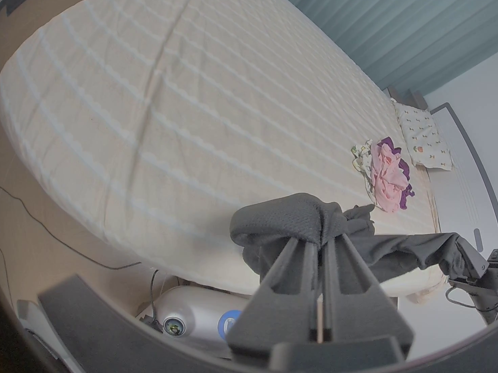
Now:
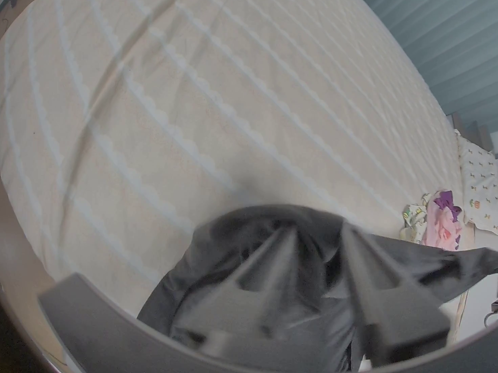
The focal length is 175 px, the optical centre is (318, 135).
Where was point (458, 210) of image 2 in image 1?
[399, 148]
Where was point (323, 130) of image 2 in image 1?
[284, 101]
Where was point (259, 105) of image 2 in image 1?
[245, 89]
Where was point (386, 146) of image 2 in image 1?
[328, 109]
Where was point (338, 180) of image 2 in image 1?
[300, 128]
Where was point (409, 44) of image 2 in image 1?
[340, 36]
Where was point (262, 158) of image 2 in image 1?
[254, 116]
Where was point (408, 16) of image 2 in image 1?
[336, 13]
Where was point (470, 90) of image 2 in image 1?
[398, 65]
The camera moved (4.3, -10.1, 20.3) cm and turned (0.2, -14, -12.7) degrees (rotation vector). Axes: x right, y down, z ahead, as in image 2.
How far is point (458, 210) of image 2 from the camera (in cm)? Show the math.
Same point in image 1: (399, 148)
Lens distortion: too large to triangulate
Depth by eye ~ 53.3 cm
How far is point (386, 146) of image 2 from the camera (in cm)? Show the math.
Same point in image 1: (328, 109)
Lens distortion: small
Corrected for the turn = (328, 109) rotated by (-0.2, 14, 12.7) degrees = (378, 116)
Parallax in y = 116 - 146 = -30 px
Pixels from centre = 116 - 135 = -19 px
Depth = (focal length * move down - pixels from centre * move ahead) / parallax = (175 * (-10.1) - (-19) * 20.3) / (-30) = (-1767.5 - (-385.7)) / (-30) = -1381.8 / (-30) = 46.1 cm
